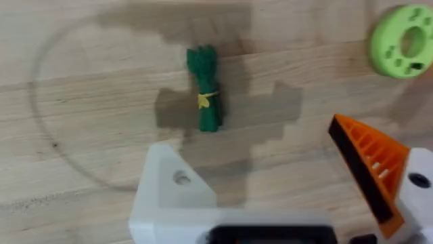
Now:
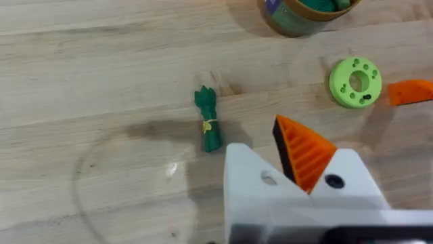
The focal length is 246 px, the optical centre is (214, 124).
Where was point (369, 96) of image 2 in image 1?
[420, 65]
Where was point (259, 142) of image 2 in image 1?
[268, 118]
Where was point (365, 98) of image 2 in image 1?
[414, 67]
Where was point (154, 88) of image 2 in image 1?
[130, 42]
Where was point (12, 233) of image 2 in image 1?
out of view
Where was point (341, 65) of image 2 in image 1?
[394, 17]
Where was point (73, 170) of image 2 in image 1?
[31, 151]
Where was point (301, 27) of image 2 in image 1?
out of view
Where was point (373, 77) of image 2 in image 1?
[431, 37]
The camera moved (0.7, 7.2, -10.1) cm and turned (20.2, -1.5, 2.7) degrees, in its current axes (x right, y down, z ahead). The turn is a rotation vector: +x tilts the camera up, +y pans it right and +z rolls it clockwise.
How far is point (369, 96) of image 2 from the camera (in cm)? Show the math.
In image 1: (420, 65)
Lens distortion: small
With the camera's turn undone = (420, 65) rotated by (-20.2, 1.5, -2.7) degrees = (424, 143)
Parallax in x = 424 - 369 = 55 px
Pixels from centre = 424 - 214 = 210 px
Depth = (focal length * move right - pixels from centre * move ahead) / parallax = (246 * 0.7 - 210 * (-10.1)) / 55 = (172.2 - (-2121)) / 55 = 2293.2 / 55 = 41.7 cm
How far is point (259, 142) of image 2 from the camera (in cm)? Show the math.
In image 1: (268, 118)
Lens distortion: small
With the camera's turn undone = (268, 118) rotated by (-20.2, 1.5, -2.7) degrees = (280, 205)
Parallax in y = 205 - 142 = 63 px
Pixels from centre = 205 - 124 = 81 px
Depth = (focal length * move down - pixels from centre * move ahead) / parallax = (246 * 7.2 - 81 * (-10.1)) / 63 = (1771.2 - (-818.1)) / 63 = 2589.3 / 63 = 41.1 cm
